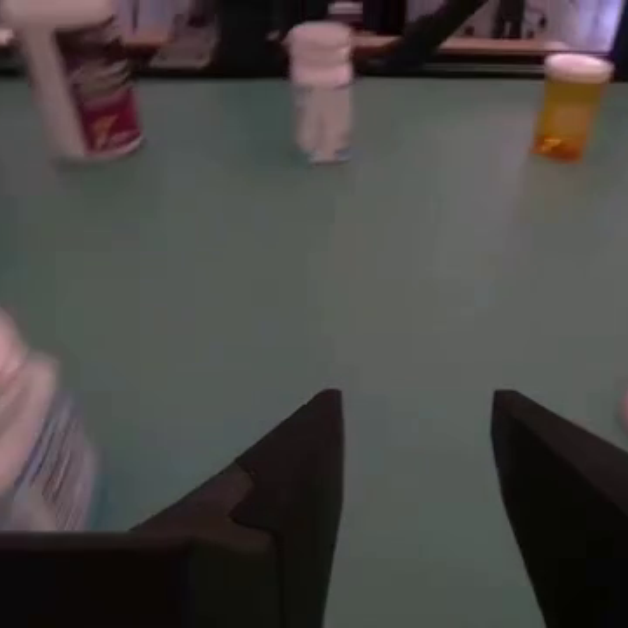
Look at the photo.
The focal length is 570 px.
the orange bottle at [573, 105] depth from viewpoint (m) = 0.39
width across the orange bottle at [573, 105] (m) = 0.04
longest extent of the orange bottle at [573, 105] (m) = 0.07
